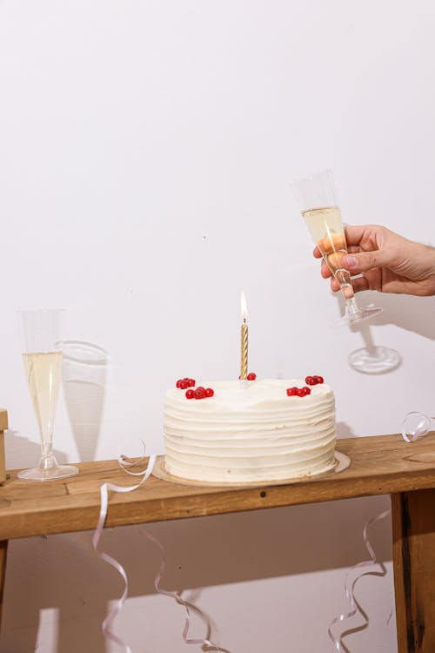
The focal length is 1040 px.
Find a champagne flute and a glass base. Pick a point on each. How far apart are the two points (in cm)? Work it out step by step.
Champagne flute: pixel (44, 385), depth ≈ 112.6 cm
Glass base: pixel (49, 473), depth ≈ 113.7 cm
Difference in the image plane ≈ 9.7 cm
Depth difference = 113.7 - 112.6 = 1.1 cm
Total distance = sqrt(difference in the image plane^2 + depth difference^2) = sqrt(9.7^2 + 1.1^2) = 9.8 cm
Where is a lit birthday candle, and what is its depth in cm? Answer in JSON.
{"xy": [244, 339], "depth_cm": 113.7}
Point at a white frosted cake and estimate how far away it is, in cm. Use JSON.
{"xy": [250, 431], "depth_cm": 104.6}
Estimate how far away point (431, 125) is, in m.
1.422
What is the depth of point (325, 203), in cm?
119.5
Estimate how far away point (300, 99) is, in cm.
136.1
